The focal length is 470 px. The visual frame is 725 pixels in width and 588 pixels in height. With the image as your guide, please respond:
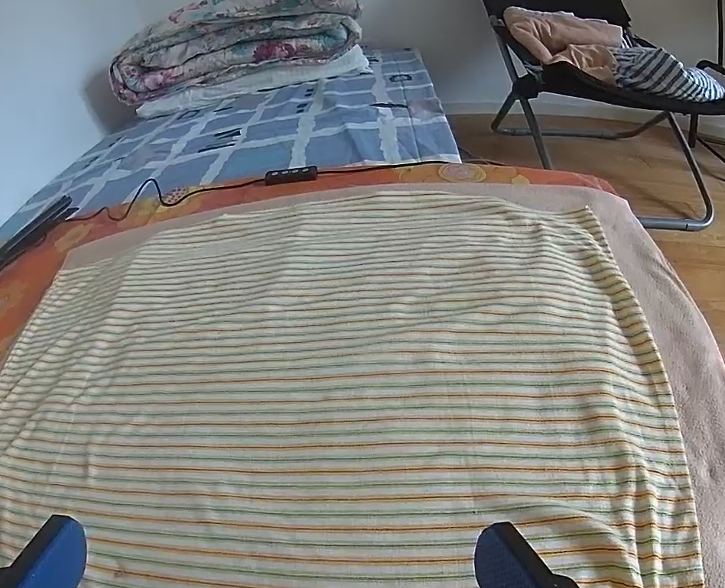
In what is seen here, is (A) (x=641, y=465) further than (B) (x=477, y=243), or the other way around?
(B) (x=477, y=243)

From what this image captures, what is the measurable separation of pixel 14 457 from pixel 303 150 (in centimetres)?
62.6

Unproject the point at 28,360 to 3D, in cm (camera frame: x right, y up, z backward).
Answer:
(-31.9, -5.3, -36.8)

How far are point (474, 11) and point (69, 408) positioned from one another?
176.0cm

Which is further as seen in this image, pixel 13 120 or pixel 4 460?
pixel 13 120

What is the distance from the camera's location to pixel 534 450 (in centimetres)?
25.3

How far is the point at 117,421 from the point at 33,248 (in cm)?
49.1

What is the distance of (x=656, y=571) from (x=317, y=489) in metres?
0.200

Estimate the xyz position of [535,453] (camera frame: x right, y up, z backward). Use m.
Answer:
(0.104, -0.088, -0.251)

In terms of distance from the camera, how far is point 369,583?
19.9cm

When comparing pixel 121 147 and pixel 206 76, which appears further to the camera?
pixel 206 76

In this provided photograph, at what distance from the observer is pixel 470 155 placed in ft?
4.671

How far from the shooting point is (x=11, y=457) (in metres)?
0.271

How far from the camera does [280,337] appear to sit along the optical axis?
0.343m

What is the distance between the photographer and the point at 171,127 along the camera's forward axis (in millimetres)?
1075

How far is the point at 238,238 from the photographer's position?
462 mm

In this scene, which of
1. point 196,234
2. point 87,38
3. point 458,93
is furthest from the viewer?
point 458,93

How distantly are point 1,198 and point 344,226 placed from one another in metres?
0.935

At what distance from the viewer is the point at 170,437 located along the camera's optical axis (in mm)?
281

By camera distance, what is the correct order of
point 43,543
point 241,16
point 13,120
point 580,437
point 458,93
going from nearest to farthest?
point 43,543
point 580,437
point 13,120
point 241,16
point 458,93

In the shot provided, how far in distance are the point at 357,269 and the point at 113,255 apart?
29.4 centimetres

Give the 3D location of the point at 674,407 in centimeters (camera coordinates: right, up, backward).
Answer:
(21.9, -6.3, -26.6)

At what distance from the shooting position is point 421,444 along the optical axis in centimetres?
26.3
